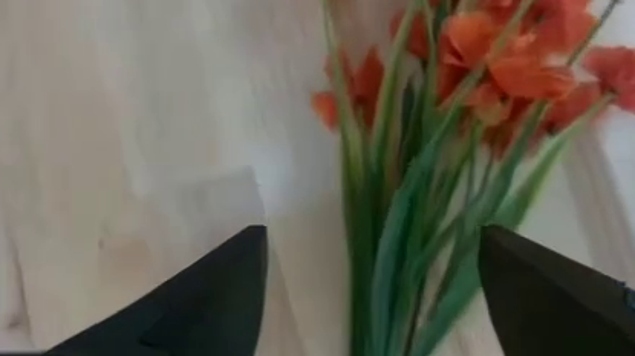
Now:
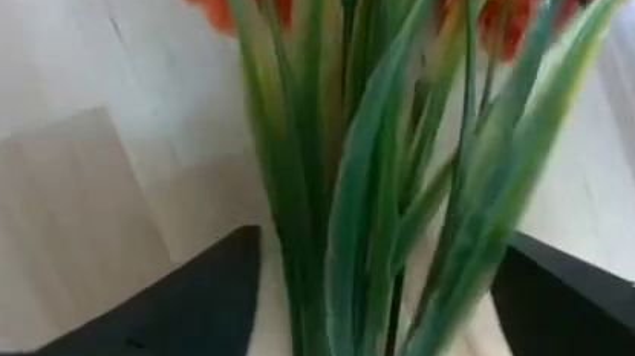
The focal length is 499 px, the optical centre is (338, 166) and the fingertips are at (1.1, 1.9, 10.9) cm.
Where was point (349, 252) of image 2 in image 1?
[389, 268]
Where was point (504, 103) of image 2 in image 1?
[493, 186]
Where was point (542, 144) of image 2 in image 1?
[517, 217]
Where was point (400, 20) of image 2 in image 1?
[431, 135]
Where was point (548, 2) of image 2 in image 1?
[522, 134]
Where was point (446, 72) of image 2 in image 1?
[458, 166]
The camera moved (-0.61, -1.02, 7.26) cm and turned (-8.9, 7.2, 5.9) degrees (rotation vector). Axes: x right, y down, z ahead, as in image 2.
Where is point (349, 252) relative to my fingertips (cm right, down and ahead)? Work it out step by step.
In image 1: (389, 268)
Lens distortion: small
With the camera's turn undone = (389, 268) rotated by (8.9, -7.2, -5.9) degrees = (332, 186)
Shift in y = 186 - 252 = -66 px
Pixels from centre = 186 - 166 = 20 px
Depth = (focal length · move down - pixels from centre · move ahead) / shift = (499 · (-1.02) - 20 · 7.26) / (-66) = (-508.98 - 145.2) / (-66) = -654.18 / (-66) = 9.9 cm
Right of the camera = (x - centre x) · depth / focal length = (349 - 338) · 9.9 / 499 = 0.2 cm
Down from the camera = (y - centre y) · depth / focal length = (252 - 166) · 9.9 / 499 = 1.7 cm
Offset = (right, down, depth) - fingertips = (0.2, 1.7, 9.9) - (1.1, 1.9, 10.9) = (-0.9, -0.2, -1.0) cm
Would the fingertips close on that exact spot? yes
